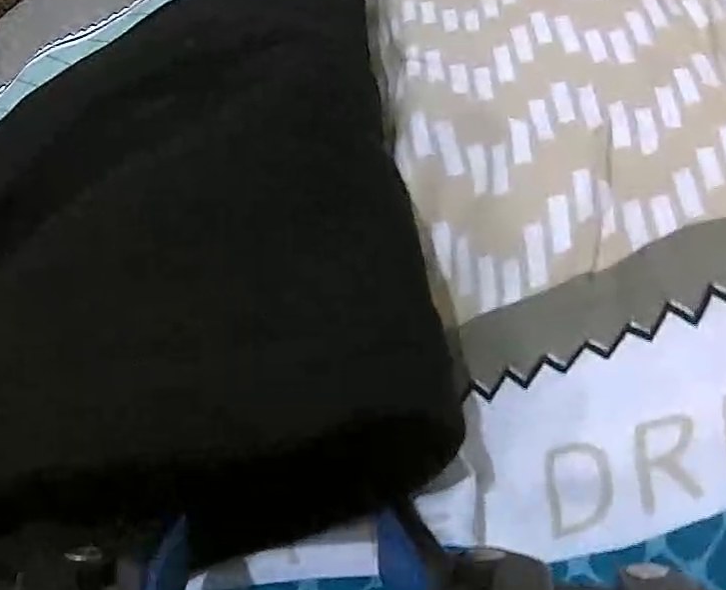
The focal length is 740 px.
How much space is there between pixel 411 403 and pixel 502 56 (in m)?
0.125

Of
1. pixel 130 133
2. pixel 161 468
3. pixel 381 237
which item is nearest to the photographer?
pixel 161 468

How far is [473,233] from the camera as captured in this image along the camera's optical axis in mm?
179

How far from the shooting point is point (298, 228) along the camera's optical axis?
15.6cm

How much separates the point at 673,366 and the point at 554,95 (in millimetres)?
87

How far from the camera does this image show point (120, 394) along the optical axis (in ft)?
0.438

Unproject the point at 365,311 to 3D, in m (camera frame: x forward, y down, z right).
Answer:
(0.135, 0.003, 0.001)

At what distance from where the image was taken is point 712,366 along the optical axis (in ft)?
0.421

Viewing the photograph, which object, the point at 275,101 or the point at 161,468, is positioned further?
the point at 275,101

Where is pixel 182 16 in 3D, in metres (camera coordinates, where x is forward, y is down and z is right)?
(0.240, -0.097, -0.060)

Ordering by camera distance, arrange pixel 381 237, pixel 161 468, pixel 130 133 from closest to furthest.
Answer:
1. pixel 161 468
2. pixel 381 237
3. pixel 130 133

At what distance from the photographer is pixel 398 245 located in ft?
0.489

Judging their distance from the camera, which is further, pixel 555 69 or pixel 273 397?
pixel 555 69

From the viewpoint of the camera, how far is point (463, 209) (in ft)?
0.606

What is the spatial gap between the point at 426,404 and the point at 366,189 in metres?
0.057

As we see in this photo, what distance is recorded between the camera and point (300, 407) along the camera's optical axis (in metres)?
0.124

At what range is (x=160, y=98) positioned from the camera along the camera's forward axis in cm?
19.5

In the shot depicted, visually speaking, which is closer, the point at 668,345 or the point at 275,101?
the point at 668,345

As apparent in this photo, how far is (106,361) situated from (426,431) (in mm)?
68

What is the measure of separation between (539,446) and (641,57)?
110 millimetres

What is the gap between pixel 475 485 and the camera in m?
0.139

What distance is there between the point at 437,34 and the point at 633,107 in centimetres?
7.7

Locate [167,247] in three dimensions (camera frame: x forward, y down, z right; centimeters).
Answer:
(16.2, -1.1, -4.3)
